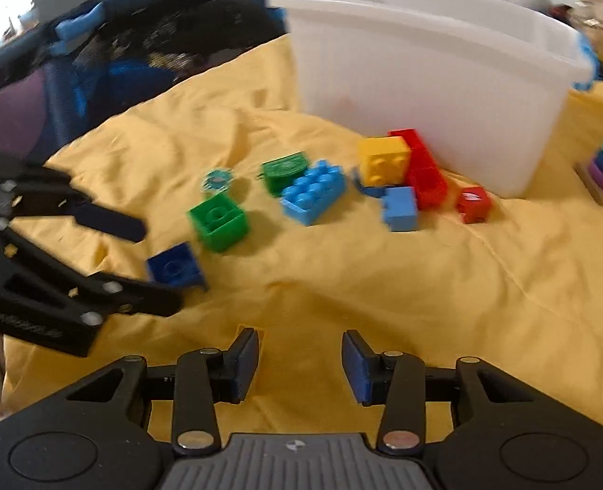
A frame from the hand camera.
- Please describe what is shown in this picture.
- Black gripper parts are visible in front of a yellow cloth on which several colourful toy blocks lie near a white container.
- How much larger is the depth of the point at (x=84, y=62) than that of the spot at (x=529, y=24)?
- about 0.182 m
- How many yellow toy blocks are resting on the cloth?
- One.
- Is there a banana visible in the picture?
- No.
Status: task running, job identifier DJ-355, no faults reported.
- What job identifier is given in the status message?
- DJ-355.
